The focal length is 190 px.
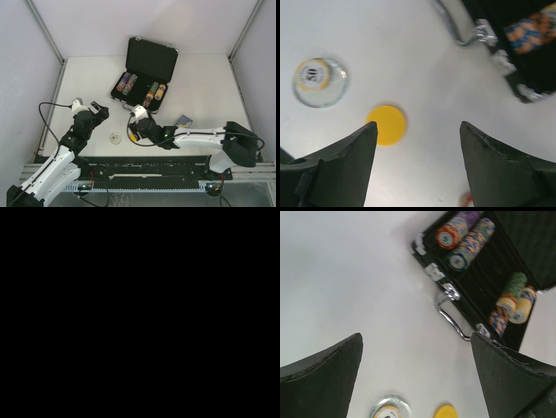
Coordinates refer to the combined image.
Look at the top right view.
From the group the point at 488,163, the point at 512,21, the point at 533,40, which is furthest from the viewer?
the point at 512,21

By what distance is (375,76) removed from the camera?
0.24 metres

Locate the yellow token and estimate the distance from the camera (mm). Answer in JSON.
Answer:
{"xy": [387, 124], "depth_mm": 231}

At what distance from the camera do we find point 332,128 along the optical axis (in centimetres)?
23.2

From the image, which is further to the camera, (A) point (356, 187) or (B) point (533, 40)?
(B) point (533, 40)

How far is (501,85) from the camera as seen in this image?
0.25m

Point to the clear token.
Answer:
(319, 82)

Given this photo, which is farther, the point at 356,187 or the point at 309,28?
the point at 309,28

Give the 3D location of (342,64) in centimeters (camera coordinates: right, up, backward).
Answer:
(-9.8, 5.0, -24.1)

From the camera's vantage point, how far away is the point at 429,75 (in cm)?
24.5

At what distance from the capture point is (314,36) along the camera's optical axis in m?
0.24

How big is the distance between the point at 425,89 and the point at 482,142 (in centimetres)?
15.2

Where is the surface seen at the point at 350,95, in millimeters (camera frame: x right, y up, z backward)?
(-86, 10, -237)

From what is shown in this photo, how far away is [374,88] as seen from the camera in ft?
0.79

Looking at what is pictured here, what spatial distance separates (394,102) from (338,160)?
0.540 ft

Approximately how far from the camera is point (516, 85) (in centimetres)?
22.2

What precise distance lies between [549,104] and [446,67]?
14.9 centimetres

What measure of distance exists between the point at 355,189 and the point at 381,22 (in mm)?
217

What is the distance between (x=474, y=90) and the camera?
245 mm
